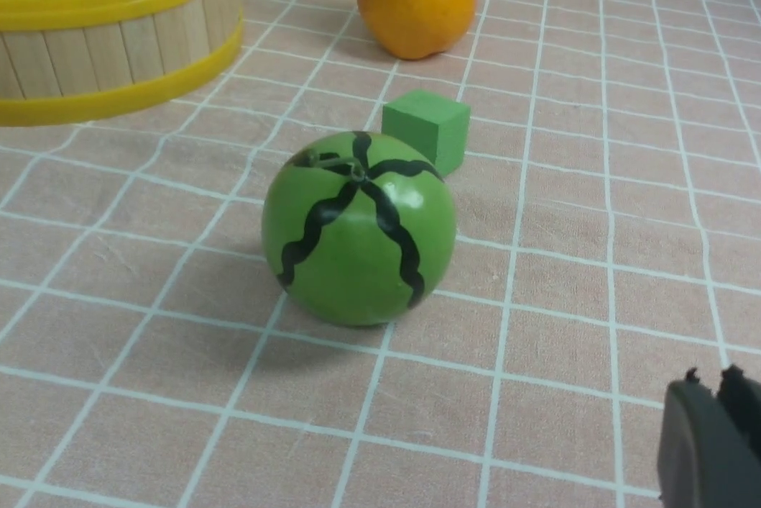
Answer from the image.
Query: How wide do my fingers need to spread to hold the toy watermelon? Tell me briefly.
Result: Maybe 72 millimeters.
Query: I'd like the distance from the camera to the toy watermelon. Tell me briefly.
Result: It's roughly 225 millimeters from the lens.
